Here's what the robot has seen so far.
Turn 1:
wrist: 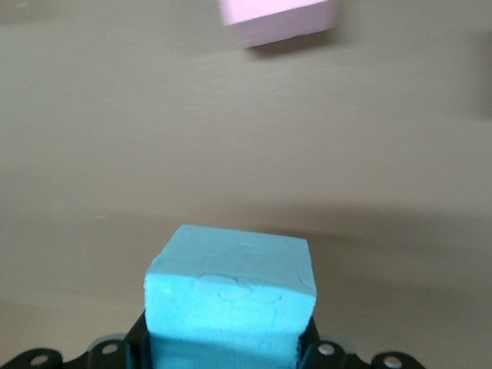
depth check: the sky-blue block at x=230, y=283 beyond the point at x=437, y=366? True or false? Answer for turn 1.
false
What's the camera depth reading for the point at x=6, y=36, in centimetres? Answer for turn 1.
roughly 30.0 cm
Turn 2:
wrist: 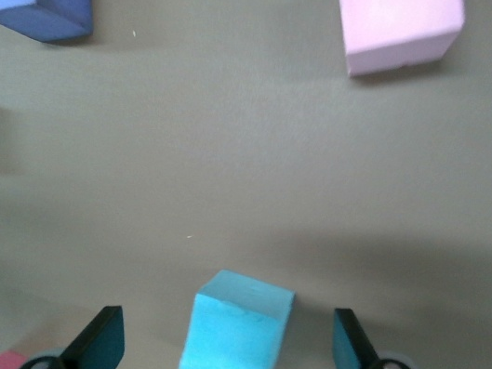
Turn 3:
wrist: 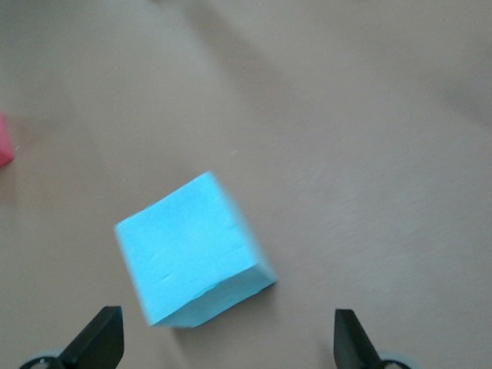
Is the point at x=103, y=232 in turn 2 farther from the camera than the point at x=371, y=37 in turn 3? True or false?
true
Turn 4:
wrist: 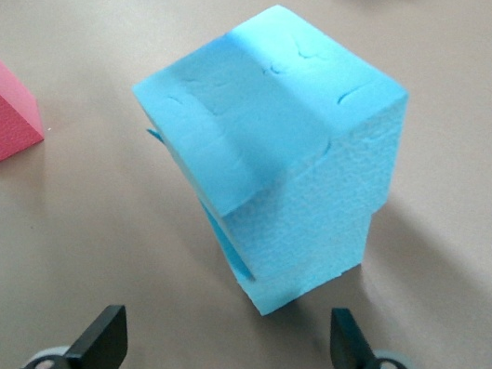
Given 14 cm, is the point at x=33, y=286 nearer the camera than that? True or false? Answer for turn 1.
false
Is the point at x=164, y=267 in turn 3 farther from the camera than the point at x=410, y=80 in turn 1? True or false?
false
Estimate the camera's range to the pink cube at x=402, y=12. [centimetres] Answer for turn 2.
roughly 19.9 cm
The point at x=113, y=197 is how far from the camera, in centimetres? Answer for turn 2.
roughly 33.0 cm
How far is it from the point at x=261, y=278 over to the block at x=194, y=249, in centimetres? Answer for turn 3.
roughly 4.3 cm
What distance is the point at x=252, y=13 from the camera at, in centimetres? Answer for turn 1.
roughly 20.9 cm
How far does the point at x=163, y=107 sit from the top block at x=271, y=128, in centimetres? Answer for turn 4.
roughly 3.6 cm
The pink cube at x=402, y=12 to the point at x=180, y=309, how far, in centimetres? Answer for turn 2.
roughly 27.8 cm
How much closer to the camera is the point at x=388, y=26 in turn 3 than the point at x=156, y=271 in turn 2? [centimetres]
4.5 cm
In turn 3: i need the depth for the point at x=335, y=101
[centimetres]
roughly 26.3 cm
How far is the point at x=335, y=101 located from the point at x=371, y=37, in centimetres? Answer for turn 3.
roughly 6.4 cm
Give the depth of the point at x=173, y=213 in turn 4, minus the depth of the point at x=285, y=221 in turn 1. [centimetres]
-5.2 cm
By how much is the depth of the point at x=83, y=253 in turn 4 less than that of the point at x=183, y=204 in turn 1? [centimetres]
6.7 cm
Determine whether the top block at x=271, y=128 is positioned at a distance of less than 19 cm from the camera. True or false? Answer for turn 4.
true
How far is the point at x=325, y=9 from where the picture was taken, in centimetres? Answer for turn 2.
roughly 27.0 cm
